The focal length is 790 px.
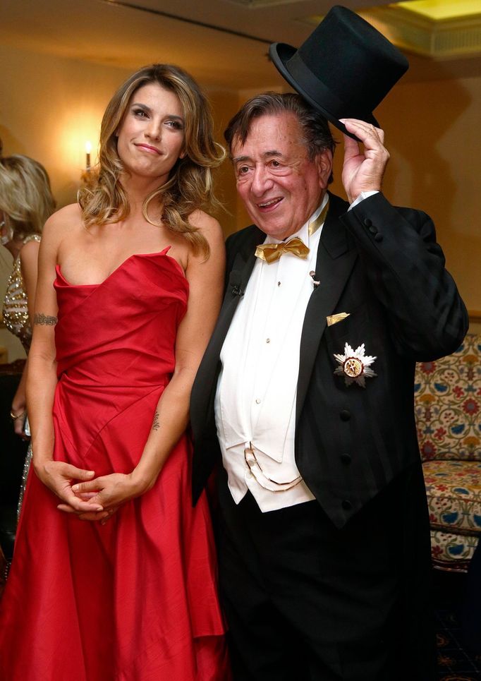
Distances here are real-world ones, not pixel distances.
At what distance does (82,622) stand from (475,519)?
2207 mm

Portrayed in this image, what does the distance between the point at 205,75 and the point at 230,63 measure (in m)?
0.54

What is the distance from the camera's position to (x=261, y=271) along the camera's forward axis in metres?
2.02

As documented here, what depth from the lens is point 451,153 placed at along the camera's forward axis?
5879mm

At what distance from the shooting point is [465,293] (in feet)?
19.4

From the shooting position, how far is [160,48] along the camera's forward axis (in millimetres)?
5578

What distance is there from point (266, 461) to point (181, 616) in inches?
17.4

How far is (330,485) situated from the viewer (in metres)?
1.81

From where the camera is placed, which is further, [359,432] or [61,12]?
[61,12]

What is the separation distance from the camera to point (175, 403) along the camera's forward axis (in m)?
1.98

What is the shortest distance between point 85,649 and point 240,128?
1.38 meters

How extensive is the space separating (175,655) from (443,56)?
15.1ft

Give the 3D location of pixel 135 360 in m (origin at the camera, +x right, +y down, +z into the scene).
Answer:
(-0.27, 0.05, 2.02)

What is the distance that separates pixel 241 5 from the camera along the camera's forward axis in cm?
439

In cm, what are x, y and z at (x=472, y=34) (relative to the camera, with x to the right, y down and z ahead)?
(154, -203, 524)

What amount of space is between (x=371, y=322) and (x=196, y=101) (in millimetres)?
746

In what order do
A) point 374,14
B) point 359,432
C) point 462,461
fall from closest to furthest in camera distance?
point 359,432 → point 462,461 → point 374,14

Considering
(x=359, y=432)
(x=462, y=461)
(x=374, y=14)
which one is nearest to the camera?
(x=359, y=432)

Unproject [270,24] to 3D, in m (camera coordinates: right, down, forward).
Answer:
(0.18, -1.93, 4.83)

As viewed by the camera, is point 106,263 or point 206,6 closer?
point 106,263

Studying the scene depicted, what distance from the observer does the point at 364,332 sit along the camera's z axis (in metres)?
1.79

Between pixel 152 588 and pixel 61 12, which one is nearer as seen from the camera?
pixel 152 588

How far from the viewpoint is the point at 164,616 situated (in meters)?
1.94
